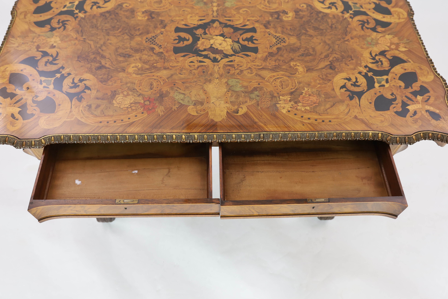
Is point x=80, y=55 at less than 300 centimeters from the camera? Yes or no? Yes
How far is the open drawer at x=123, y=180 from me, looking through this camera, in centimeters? 120
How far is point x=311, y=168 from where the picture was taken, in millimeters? 1229
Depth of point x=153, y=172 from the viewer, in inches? 48
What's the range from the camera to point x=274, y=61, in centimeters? 122
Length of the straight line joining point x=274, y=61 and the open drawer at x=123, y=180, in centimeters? 52
